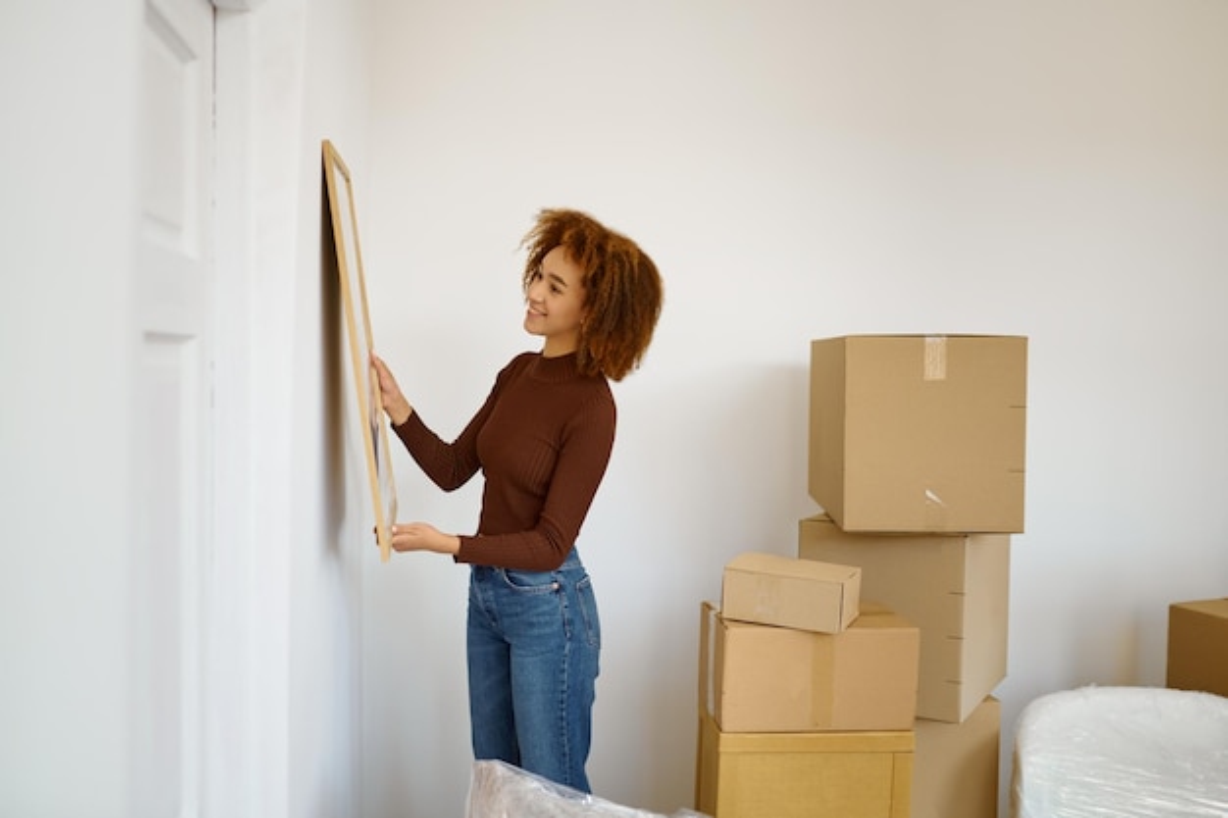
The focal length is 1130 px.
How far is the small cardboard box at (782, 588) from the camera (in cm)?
211.7
